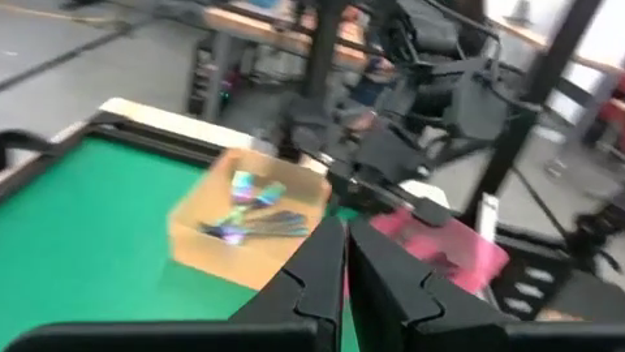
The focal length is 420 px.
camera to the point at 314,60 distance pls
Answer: 0.68 m
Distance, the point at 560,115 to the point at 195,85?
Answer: 3.09 m
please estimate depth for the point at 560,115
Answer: 3.69 m
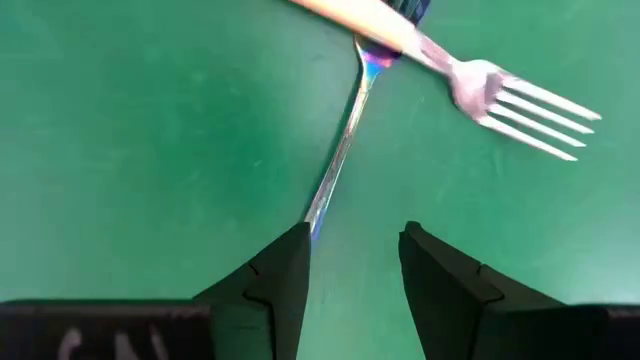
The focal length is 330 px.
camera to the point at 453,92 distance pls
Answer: 0.14 m
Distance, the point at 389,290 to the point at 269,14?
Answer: 0.13 m
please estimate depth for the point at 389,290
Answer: 0.16 m
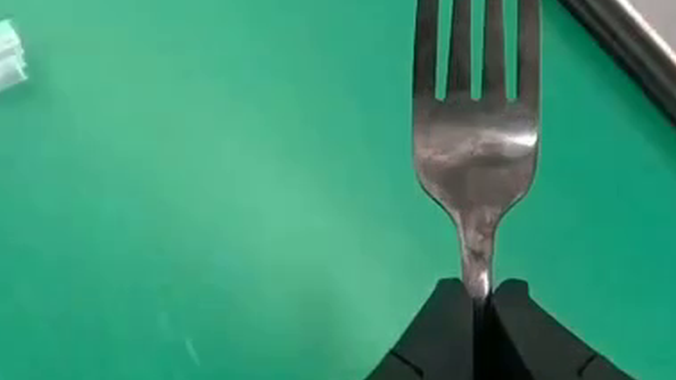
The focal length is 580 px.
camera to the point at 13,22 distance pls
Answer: 0.33 m
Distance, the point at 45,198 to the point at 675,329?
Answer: 0.35 m
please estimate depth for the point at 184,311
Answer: 0.30 m
